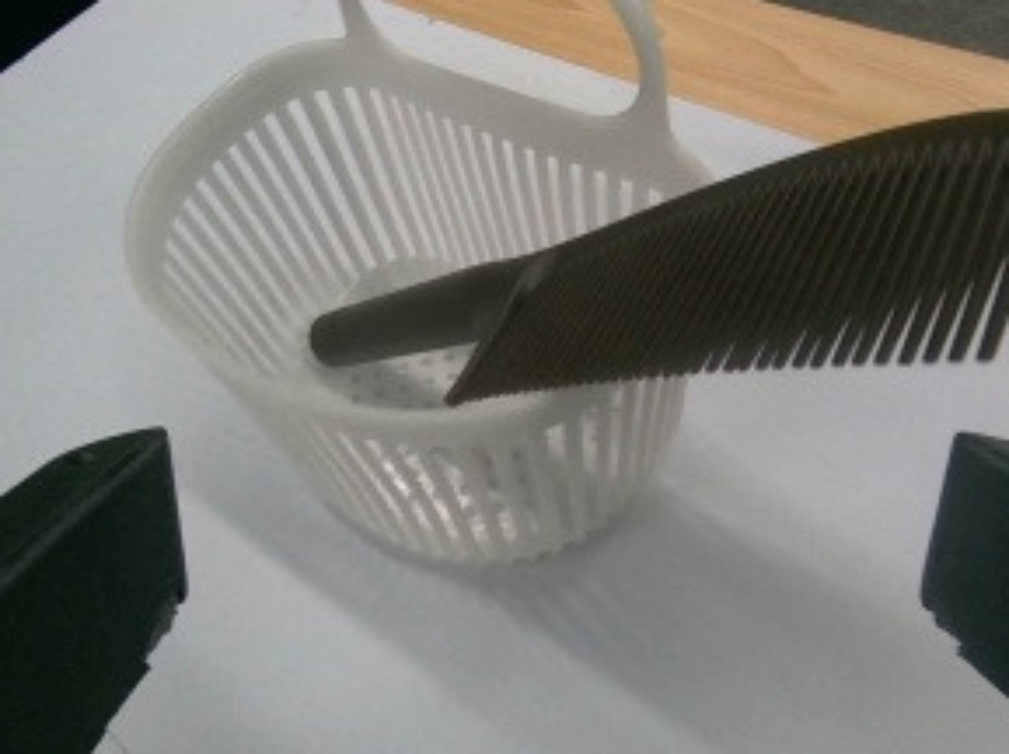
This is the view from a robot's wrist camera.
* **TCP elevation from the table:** 0.108 m
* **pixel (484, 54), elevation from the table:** 0.000 m
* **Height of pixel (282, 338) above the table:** 0.023 m
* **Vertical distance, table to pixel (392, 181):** 0.048 m
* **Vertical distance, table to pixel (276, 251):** 0.046 m
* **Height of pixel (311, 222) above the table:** 0.045 m
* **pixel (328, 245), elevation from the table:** 0.034 m
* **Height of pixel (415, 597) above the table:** 0.000 m
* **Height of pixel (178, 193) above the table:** 0.083 m
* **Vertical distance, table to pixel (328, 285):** 0.022 m
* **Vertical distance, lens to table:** 0.208 m
